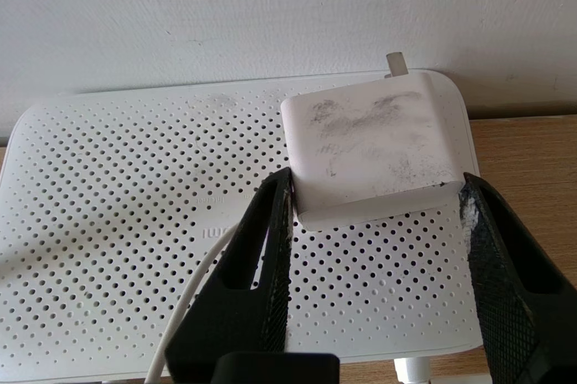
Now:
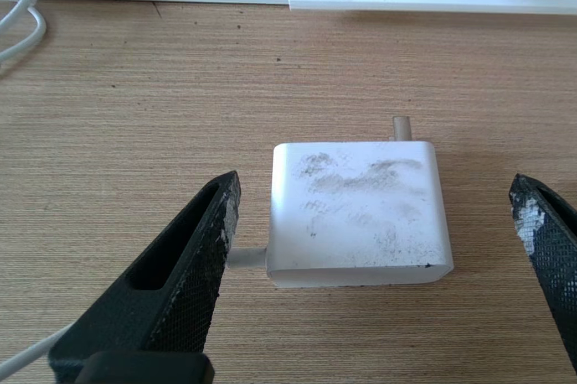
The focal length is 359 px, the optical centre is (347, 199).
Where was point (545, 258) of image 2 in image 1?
on the gripper
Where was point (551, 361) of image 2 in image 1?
out of view
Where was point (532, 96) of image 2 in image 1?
out of view
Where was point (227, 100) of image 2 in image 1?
out of view
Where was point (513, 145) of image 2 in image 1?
out of view
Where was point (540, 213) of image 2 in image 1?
on the gripper
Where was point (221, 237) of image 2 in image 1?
on the gripper
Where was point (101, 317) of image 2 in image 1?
on the gripper
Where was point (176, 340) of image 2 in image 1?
on the gripper
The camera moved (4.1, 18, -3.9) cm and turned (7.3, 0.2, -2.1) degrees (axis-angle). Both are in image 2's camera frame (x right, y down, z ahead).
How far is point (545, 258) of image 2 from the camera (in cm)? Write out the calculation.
Match in image 1: it moves with the camera, so can't triangulate
Depth by eye ≈ 9.3 cm
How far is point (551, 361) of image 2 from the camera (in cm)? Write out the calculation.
Match in image 1: out of view, so can't triangulate
Depth by eye ≈ 13.9 cm
